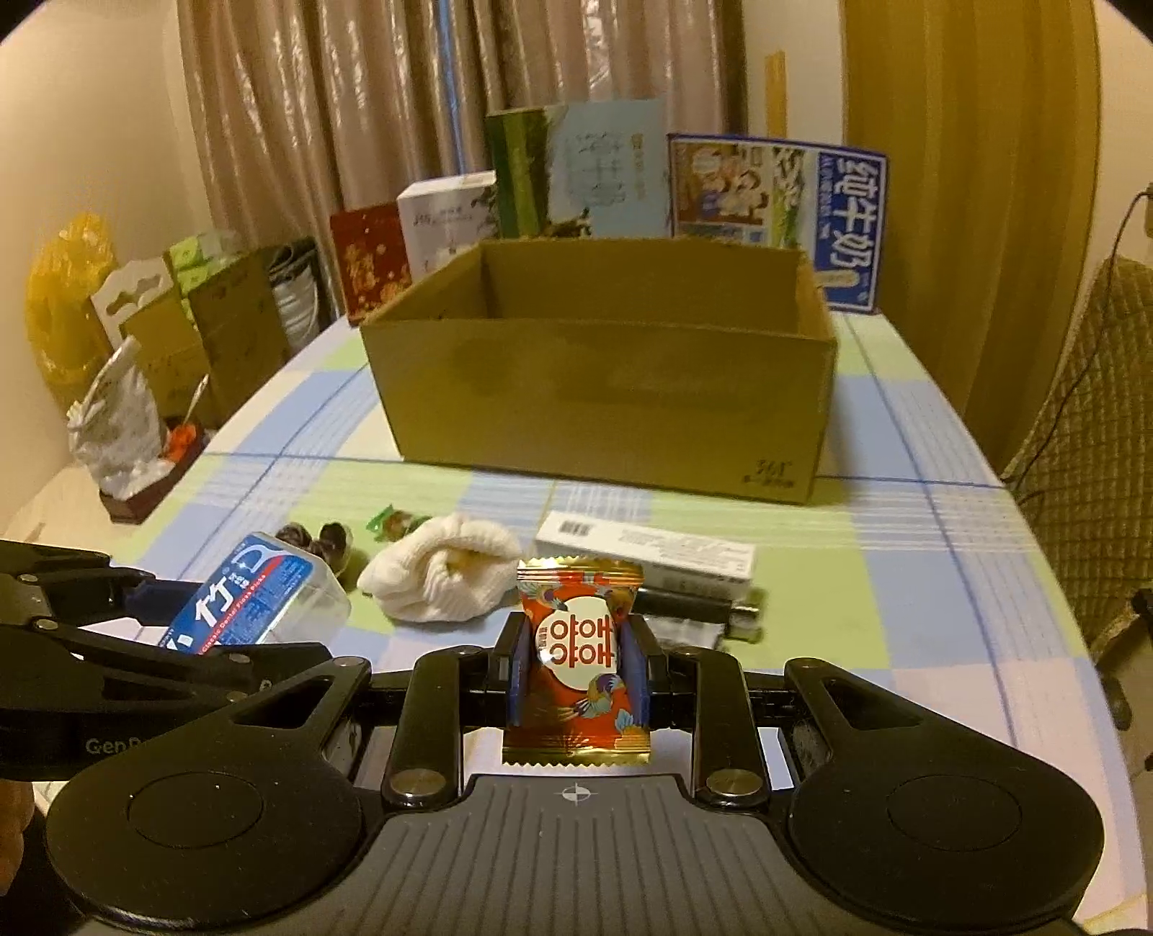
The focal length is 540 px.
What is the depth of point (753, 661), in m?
0.275
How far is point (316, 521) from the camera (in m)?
0.398
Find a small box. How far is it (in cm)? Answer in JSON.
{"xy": [682, 365], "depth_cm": 31.9}
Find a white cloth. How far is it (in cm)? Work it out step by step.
Pixel: (454, 567)
Endpoints: (415, 530), (473, 616)
Size in pixels = √((473 - 415)² + (616 - 530)²) = 104 px
Actual size ≈ 6.0 cm
Depth = focal length · actual size / size in pixels = 540 · 6.0 / 104 = 31.2 cm
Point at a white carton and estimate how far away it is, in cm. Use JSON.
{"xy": [450, 212], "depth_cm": 59.4}
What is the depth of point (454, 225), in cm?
60.6
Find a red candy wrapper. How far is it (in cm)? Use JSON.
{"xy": [578, 603], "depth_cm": 13.7}
